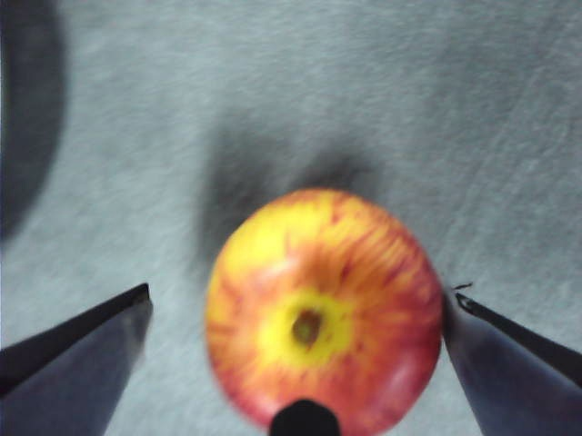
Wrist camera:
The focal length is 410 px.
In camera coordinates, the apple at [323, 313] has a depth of 108 mm.
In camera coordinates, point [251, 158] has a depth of 170 mm.
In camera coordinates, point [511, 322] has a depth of 107 mm.
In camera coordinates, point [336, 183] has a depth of 170 mm.
